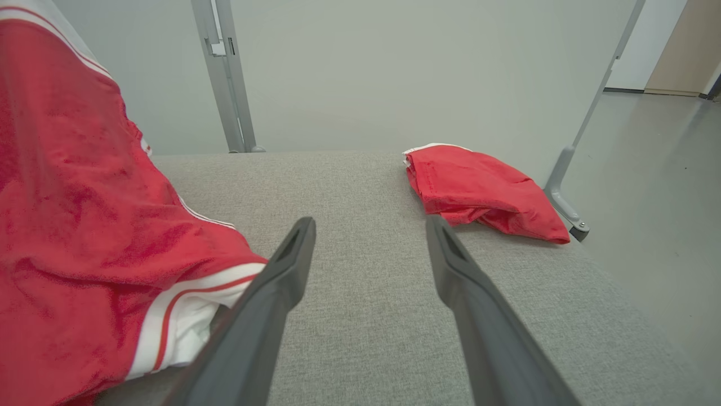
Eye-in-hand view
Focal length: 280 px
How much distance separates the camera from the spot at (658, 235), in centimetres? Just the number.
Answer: 117.6
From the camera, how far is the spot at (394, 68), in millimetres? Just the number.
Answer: 657
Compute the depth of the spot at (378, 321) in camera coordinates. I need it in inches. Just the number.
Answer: 8.2
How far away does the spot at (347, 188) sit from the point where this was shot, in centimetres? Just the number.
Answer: 35.0
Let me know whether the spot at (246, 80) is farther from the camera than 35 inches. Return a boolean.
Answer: false
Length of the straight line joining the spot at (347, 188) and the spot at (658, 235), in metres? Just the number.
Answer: 1.597
